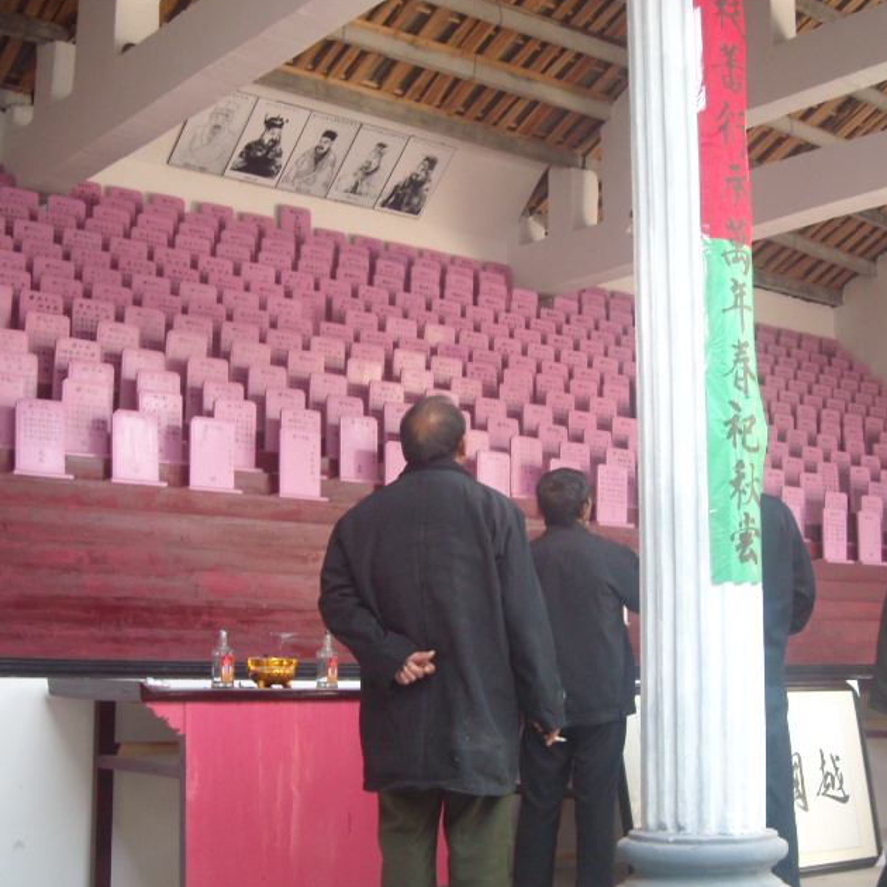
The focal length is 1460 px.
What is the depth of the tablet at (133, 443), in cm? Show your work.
Edge pixels: (136, 411), (136, 485)
Physical size ≈ 33.6 cm
Size in pixels = 485 - 411 = 74 px
Distance from the camera = focal length · physical size / size in pixels = 1460 · 33.6 / 74 = 662.9 cm
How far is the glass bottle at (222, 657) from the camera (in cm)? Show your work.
Edge pixels: (224, 629), (223, 687)
Physical size ≈ 19.4 cm
Size in pixels = √((224 - 223)² + (687 - 629)²) = 58 px
Distance from the camera = focal length · physical size / size in pixels = 1460 · 19.4 / 58 = 488.3 cm
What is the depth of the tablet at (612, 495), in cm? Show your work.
Edge pixels: (611, 461), (612, 527)
Physical size ≈ 31.7 cm
Size in pixels = √((612 - 611)² + (527 - 461)²) = 66 px
Distance from the camera = focal length · physical size / size in pixels = 1460 · 31.7 / 66 = 701.2 cm
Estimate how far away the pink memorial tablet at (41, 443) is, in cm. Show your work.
Edge pixels: (41, 399), (41, 477)
Physical size ≈ 33.9 cm
Size in pixels = 477 - 399 = 78 px
Distance from the camera = focal length · physical size / size in pixels = 1460 · 33.9 / 78 = 634.5 cm
